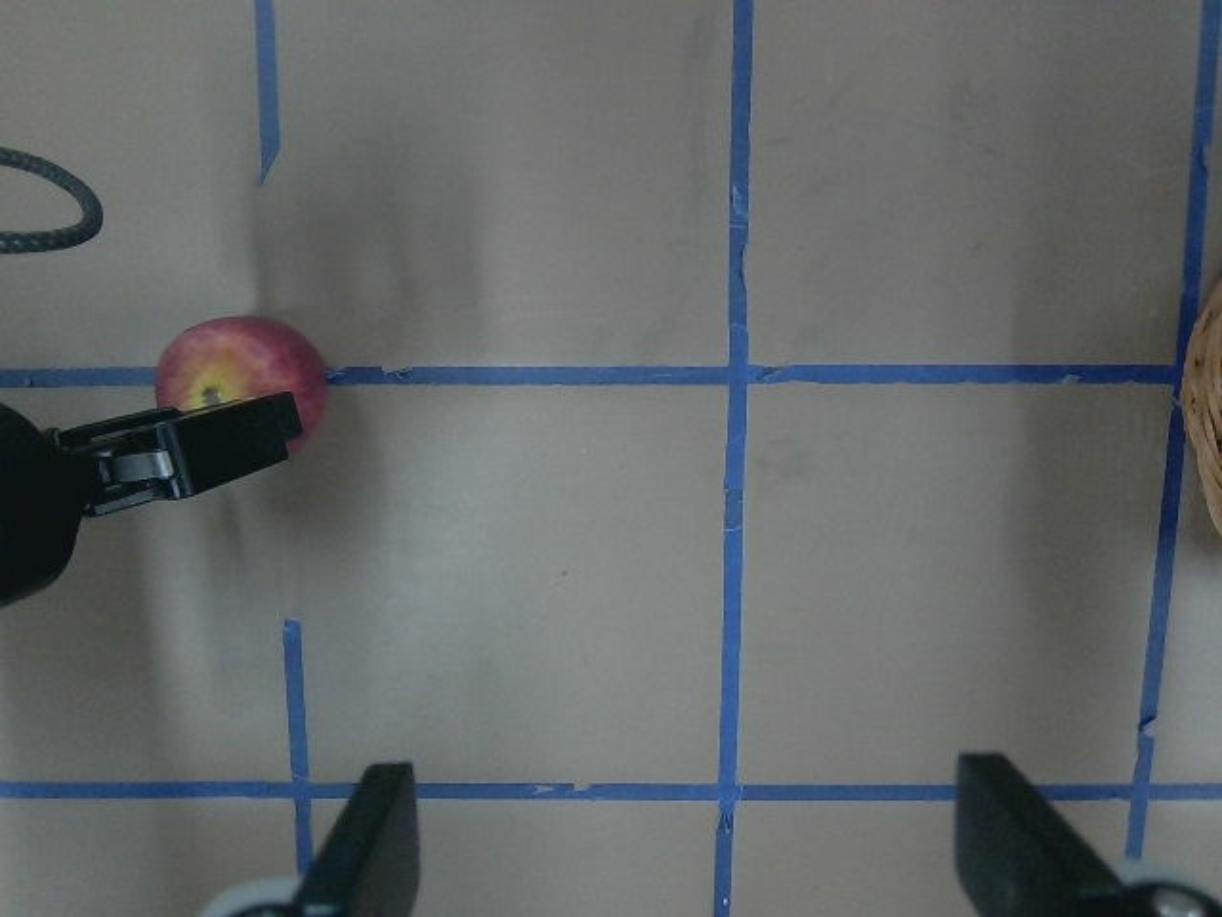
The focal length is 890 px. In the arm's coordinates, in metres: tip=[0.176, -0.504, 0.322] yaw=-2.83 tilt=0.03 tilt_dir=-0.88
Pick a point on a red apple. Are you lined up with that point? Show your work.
Red apple: pixel (235, 358)
Going straight down, the gripper lands at: (645, 514)
Error right in the image ≈ -0.191 m
Error up in the image ≈ 0.088 m
Image right, in the arm's axes = (cos(yaw), sin(yaw)) = (cos(-2.83), sin(-2.83)) = (-0.952, -0.307)
Image up, in the arm's axes = (-sin(yaw), cos(yaw)) = (0.307, -0.952)
Move = error right * image right + error up * image up = -0.191 * (-0.952, -0.307) + 0.088 * (0.307, -0.952) = (0.209, -0.025) m
New position = tip + move = (0.176, -0.504) + (0.209, -0.025) = (0.385, -0.529) m
Length of the move = sqrt(0.209^2 + (-0.025)^2) = 0.210 m
Lined up (within 0.02 m)? 0.210 >= 0.02, so no
